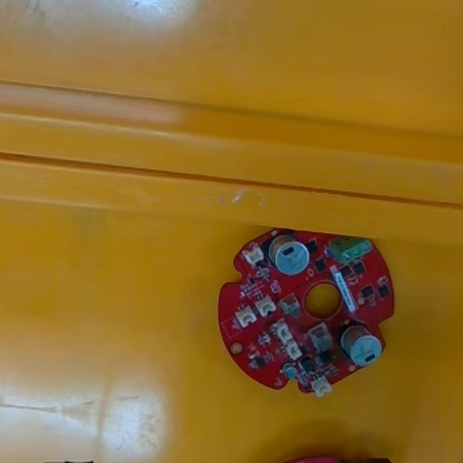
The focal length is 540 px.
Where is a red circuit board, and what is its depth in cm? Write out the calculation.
Location: (368, 285)
Opposite edges: (219, 302), (385, 319)
Size in the image = √((385 − 219)² + (319 − 302)²) = 167 px
True size ≈ 8.9 cm
Distance = focal length × true size ÷ size in the image = 540 × 8.9 ÷ 167 = 28.8 cm
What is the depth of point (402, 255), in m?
0.272
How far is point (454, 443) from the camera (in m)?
0.307
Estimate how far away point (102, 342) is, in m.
0.284
